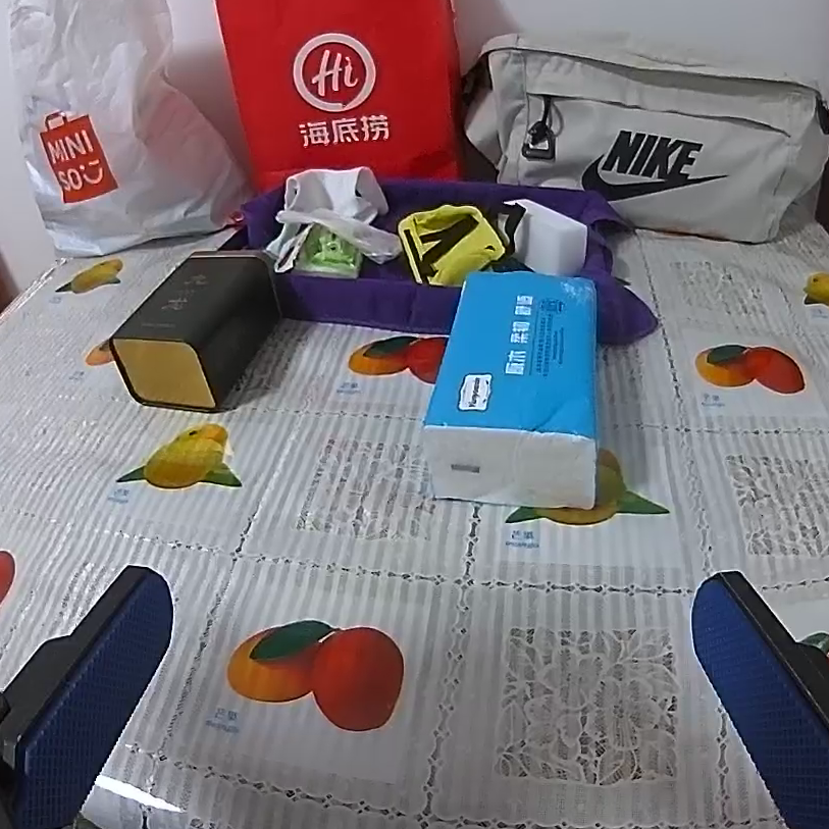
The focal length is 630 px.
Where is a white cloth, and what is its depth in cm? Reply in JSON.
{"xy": [338, 200], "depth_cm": 59.8}
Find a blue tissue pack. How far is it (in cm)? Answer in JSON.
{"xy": [508, 430], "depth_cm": 30.8}
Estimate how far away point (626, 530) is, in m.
0.318
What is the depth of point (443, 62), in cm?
56.2
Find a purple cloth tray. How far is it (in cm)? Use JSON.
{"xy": [382, 297], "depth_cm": 46.8}
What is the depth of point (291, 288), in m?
0.487
